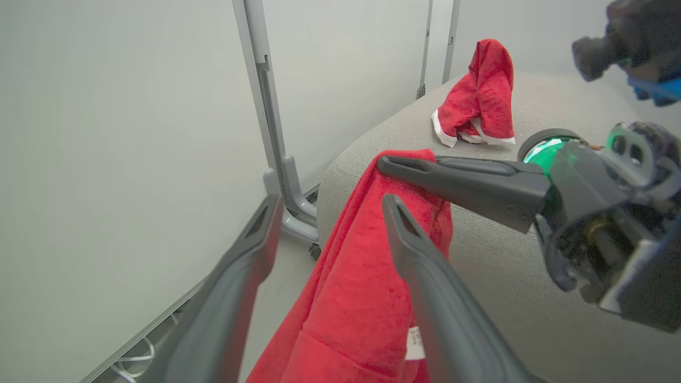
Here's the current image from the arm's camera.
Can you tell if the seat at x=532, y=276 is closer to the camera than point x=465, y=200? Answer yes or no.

No

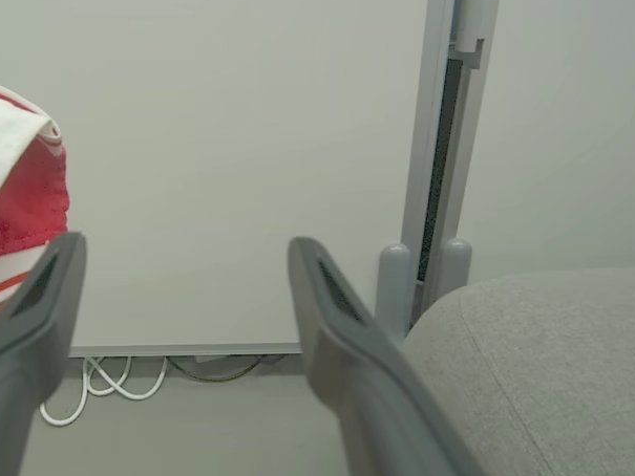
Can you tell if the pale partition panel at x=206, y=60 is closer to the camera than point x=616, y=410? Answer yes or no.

No

